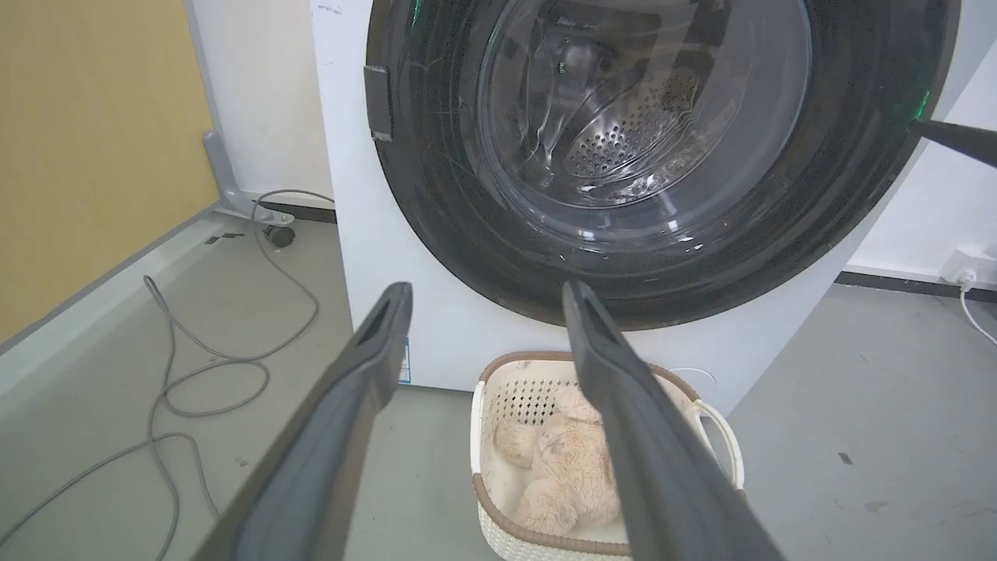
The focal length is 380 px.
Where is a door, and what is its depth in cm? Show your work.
Location: (436, 195)
Endpoints: (381, 165), (903, 165)
Size in the image = 903 − 381 = 522 px
Real size ≈ 48.9 cm
Depth = focal length × real size ÷ size in the image = 380 × 48.9 ÷ 522 = 35.6 cm
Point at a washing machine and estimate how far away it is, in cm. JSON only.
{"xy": [350, 234], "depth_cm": 46.3}
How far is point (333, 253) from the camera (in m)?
0.963
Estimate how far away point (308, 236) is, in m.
1.020
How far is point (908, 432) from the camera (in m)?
0.669
